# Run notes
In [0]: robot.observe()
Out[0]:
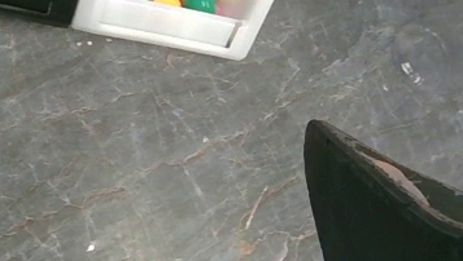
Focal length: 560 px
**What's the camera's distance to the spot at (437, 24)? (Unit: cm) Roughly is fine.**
52 cm

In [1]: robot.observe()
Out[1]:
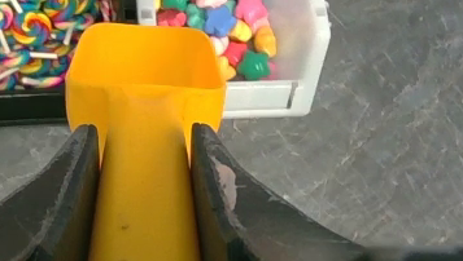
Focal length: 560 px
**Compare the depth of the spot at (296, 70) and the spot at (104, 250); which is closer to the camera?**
the spot at (104, 250)

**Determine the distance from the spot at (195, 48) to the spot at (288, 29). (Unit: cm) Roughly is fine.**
20 cm

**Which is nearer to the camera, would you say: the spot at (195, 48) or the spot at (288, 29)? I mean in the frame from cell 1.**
the spot at (195, 48)

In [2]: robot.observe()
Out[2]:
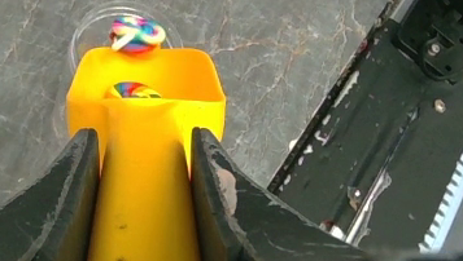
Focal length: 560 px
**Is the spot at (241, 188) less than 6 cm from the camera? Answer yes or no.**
no

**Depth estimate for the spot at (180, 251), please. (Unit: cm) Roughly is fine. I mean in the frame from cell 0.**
37 cm

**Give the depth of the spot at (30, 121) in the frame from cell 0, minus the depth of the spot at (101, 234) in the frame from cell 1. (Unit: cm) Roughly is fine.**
22 cm

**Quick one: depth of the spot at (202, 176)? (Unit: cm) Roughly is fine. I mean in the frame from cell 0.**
39 cm

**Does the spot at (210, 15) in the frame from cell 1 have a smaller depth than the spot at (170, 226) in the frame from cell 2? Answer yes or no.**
no

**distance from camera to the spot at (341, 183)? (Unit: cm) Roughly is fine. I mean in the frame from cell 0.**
13 cm

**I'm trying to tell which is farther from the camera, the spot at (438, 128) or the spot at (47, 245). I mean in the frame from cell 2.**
the spot at (438, 128)

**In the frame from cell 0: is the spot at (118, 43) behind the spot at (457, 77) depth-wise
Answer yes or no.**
no

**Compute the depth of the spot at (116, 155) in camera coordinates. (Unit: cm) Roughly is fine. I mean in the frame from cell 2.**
15 cm

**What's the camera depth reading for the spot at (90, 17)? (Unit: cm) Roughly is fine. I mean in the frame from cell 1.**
37 cm

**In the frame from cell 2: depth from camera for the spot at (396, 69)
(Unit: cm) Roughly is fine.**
52 cm

